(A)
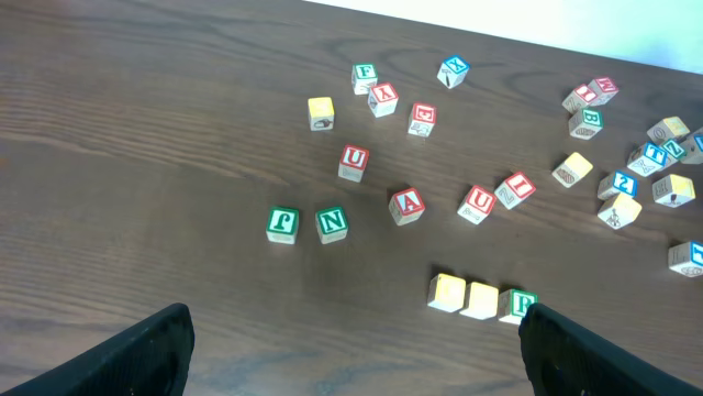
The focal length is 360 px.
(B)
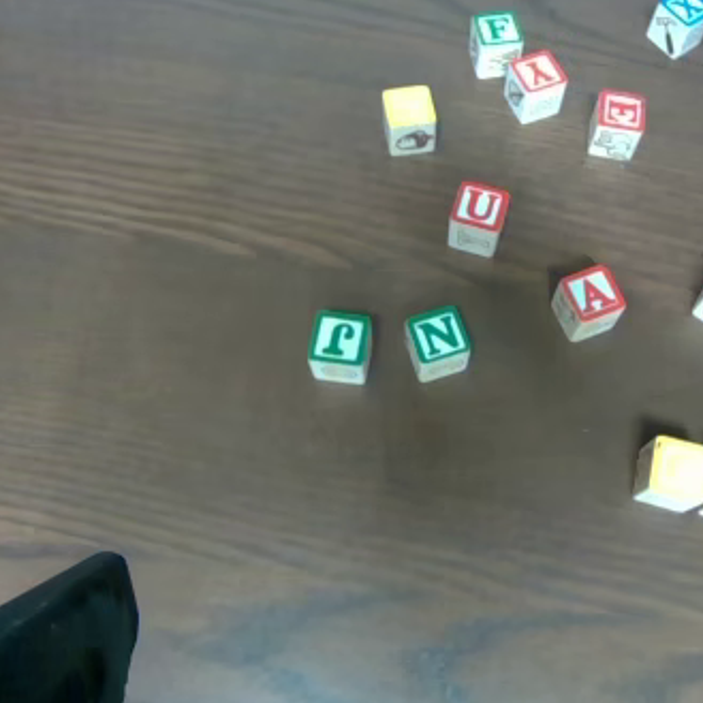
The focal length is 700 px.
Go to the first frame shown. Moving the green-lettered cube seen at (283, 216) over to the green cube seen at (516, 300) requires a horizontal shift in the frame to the right.
